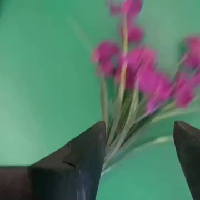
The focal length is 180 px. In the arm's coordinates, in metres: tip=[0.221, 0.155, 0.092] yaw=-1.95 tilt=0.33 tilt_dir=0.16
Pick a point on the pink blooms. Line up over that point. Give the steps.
Pink blooms: at (158, 78)
Going straight down, the gripper lands at: (147, 108)
Gap right in the image ~ 0.011 m
Gap up in the image ~ 0.034 m
Image right, in the arm's axes = (cos(yaw), sin(yaw)) = (cos(-1.95), sin(-1.95)) = (-0.370, -0.929)
Image up, in the arm's axes = (-sin(yaw), cos(yaw)) = (0.929, -0.370)
Move = gap right * image right + gap up * image up = 0.011 * (-0.370, -0.929) + 0.034 * (0.929, -0.370) = (0.028, -0.023) m
Target = tip + move = (0.221, 0.155) + (0.028, -0.023) = (0.249, 0.132) m
Distance to move = sqrt(0.028**2 + (-0.023)**2) = 0.036 m
Lined up to begin with (within 0.02 m)? 0.036 >= 0.02, so no
